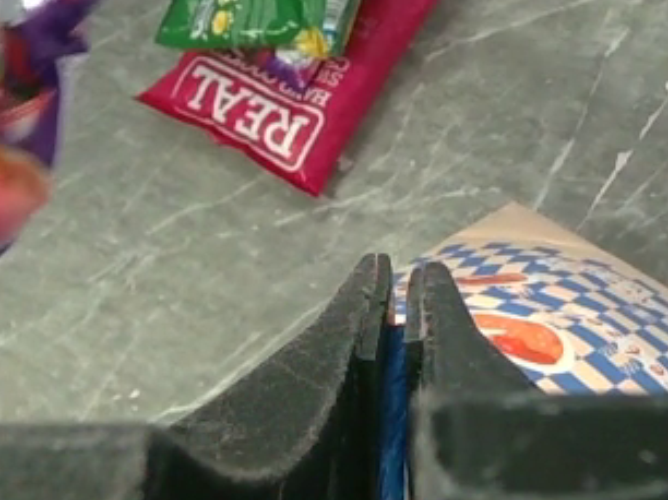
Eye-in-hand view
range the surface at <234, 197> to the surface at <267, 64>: 0.105 metres
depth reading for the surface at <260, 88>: 0.655 metres
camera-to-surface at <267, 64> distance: 0.660 metres
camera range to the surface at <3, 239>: 0.321 metres
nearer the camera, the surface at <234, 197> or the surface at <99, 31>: the surface at <234, 197>
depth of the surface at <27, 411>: 0.645 metres
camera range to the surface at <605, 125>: 0.603 metres
